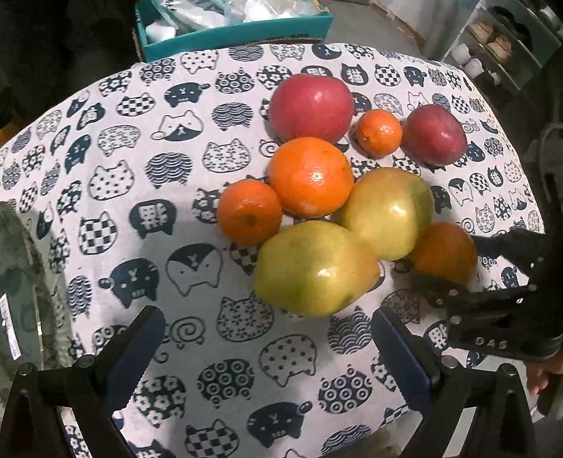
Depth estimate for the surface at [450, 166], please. 26.1 cm
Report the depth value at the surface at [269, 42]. 35.6 cm
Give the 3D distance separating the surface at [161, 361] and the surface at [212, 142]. 18.5 cm
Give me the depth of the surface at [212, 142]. 21.3 cm
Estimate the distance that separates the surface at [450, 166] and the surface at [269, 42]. 35.3 cm
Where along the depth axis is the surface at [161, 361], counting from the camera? 13.9 cm
